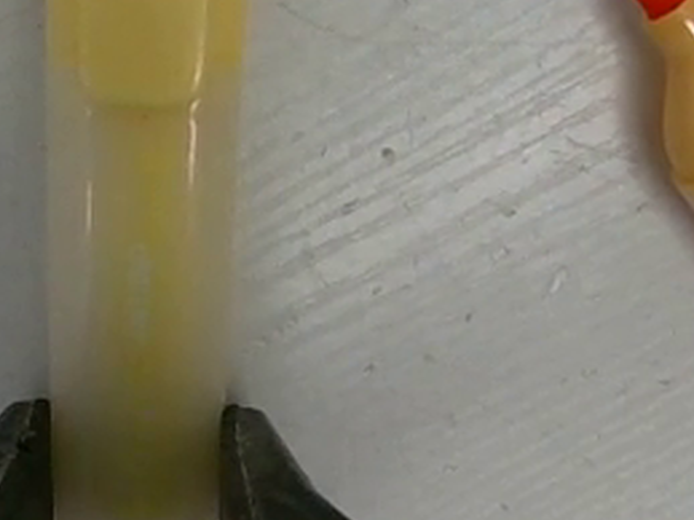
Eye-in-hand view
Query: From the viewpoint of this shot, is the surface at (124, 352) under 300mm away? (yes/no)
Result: Yes.
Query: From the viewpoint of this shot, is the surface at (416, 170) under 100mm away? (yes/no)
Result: No.
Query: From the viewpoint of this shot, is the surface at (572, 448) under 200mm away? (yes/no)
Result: Yes.
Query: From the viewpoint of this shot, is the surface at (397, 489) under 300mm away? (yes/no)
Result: Yes.
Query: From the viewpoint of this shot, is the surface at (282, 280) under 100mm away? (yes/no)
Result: No.
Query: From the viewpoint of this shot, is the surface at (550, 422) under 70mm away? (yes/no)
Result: No.
